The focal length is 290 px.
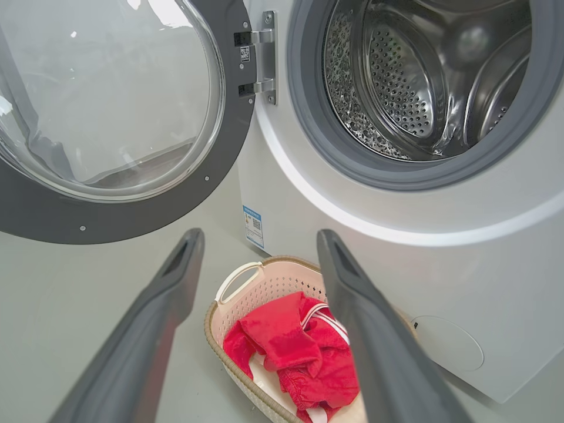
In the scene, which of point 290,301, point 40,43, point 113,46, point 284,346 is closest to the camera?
point 40,43

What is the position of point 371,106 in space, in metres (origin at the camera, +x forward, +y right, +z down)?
(0.747, 0.217, -0.260)

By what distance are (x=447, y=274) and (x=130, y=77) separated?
46.8 cm

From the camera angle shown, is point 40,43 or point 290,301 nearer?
point 40,43

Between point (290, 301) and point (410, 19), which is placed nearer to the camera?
point (290, 301)

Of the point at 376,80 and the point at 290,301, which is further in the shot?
the point at 376,80

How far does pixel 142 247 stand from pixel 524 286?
76.6 centimetres

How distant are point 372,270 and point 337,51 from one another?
1.538 ft

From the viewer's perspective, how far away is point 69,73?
279mm

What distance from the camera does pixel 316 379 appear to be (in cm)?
42.3

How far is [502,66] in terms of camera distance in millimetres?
563

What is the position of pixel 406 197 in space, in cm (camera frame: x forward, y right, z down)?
(41.6, 16.6, -1.9)

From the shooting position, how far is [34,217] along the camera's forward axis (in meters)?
0.316

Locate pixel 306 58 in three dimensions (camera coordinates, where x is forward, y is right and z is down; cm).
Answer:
(43.6, 3.6, -22.8)

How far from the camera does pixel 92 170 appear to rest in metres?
0.329

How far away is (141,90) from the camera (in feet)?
1.095

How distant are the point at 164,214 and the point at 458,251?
15.86 inches

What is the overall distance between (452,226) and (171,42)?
0.413 metres

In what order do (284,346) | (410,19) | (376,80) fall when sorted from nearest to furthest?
(284,346) < (410,19) < (376,80)

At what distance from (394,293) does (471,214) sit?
175mm

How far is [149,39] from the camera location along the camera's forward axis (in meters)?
0.314

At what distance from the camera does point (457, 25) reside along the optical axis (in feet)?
1.905

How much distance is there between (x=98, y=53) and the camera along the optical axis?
28.9cm
